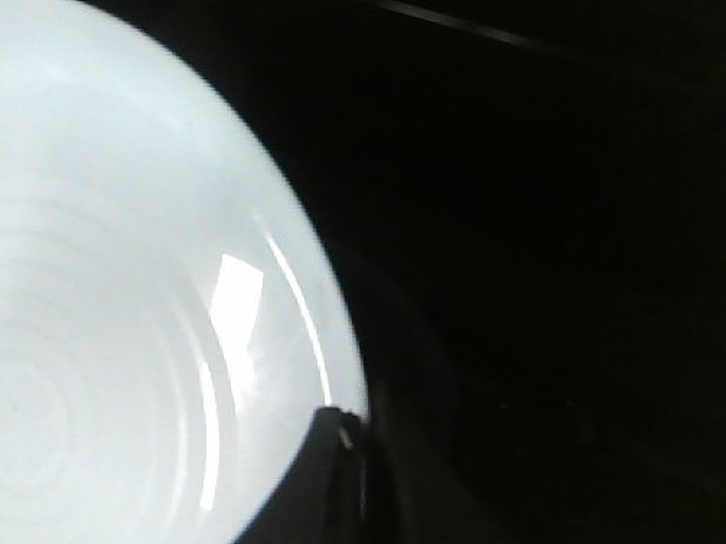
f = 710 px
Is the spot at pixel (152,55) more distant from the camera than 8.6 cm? yes
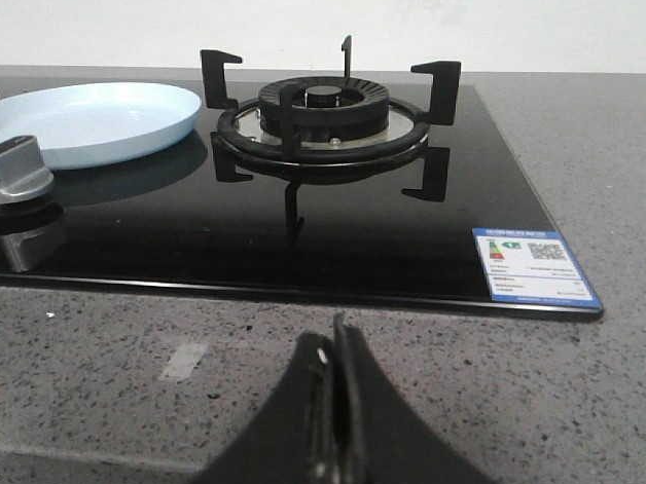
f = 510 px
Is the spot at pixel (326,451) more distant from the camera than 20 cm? no
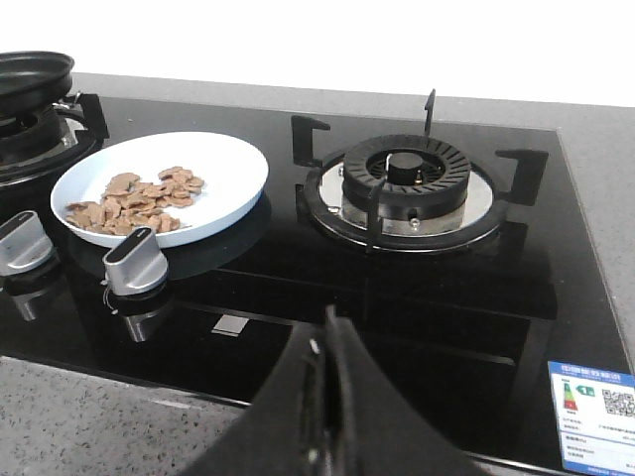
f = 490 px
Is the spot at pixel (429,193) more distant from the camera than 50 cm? no
